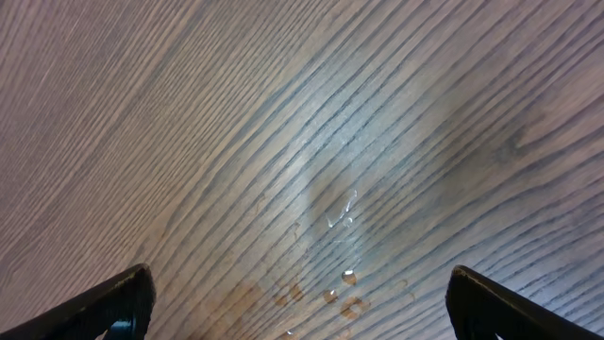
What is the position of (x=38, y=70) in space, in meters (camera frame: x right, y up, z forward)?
(-0.231, 0.087, 0.269)

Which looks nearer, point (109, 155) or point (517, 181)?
point (517, 181)

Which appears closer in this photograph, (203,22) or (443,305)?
(443,305)

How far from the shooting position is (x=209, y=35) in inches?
8.42

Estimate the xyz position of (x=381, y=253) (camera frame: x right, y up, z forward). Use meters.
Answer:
(0.051, -0.053, 0.191)

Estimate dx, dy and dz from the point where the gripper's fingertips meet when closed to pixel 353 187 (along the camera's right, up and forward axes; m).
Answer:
(0.034, 0.023, 0.098)

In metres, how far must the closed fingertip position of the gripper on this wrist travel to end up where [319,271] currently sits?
0.12

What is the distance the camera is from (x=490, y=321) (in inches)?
2.94

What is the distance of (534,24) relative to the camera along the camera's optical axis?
15.6cm

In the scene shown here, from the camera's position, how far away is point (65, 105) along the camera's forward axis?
10.33 inches

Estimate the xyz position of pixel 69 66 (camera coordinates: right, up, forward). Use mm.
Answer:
(-195, 87, 257)

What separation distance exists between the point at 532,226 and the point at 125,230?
0.29 meters

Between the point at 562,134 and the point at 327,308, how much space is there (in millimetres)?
169

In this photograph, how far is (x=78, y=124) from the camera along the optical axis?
26.0 centimetres

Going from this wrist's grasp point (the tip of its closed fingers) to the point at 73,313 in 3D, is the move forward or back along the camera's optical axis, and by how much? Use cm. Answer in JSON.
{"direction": "back", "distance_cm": 3.1}

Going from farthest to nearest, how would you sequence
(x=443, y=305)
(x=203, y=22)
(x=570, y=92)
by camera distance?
(x=203, y=22), (x=443, y=305), (x=570, y=92)

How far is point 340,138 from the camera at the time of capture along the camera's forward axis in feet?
0.63

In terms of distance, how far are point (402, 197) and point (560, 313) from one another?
0.10 meters

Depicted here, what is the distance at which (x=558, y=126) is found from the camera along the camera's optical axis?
15.7 centimetres

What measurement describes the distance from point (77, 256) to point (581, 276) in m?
0.37

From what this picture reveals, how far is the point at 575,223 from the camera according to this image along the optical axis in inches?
6.24

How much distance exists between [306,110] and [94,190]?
0.20m

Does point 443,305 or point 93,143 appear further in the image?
point 93,143

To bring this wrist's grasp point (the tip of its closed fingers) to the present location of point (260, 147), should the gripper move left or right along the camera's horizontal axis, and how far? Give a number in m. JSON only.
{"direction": "left", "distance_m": 0.026}

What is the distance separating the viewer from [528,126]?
161 mm

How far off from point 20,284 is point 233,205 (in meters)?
0.26

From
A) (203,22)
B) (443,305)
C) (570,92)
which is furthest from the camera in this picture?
(203,22)
